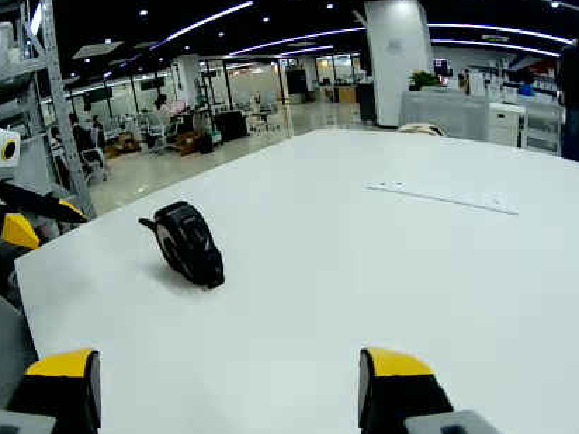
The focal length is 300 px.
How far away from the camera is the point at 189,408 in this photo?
7.20 inches

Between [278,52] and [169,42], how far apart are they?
7.184 feet

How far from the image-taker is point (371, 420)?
0.332 feet

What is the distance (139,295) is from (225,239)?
0.504ft

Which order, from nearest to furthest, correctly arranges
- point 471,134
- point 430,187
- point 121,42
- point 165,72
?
point 430,187, point 471,134, point 121,42, point 165,72

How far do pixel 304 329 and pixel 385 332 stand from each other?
75 mm

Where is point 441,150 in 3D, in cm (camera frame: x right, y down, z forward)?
(45.8, -18.7, 78.3)

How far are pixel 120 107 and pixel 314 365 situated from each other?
19.597 feet

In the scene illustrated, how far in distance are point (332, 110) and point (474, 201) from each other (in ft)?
17.094

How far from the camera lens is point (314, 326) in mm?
262

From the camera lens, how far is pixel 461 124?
1058 millimetres

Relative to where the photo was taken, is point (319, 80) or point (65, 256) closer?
point (65, 256)

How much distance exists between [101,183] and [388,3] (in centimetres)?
570.1

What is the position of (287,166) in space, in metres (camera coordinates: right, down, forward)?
(-0.004, -0.128, 0.753)

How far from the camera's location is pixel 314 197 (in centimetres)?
54.5

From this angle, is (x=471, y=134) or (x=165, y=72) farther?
(x=165, y=72)

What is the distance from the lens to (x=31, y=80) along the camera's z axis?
2.689ft

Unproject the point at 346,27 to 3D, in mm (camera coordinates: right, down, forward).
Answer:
(1330, -3763, 5069)

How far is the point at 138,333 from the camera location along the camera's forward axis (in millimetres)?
256

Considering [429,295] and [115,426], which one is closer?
[115,426]

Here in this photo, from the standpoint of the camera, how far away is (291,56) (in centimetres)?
524.0

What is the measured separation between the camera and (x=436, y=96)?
115.1 cm

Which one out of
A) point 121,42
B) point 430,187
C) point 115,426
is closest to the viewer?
point 115,426
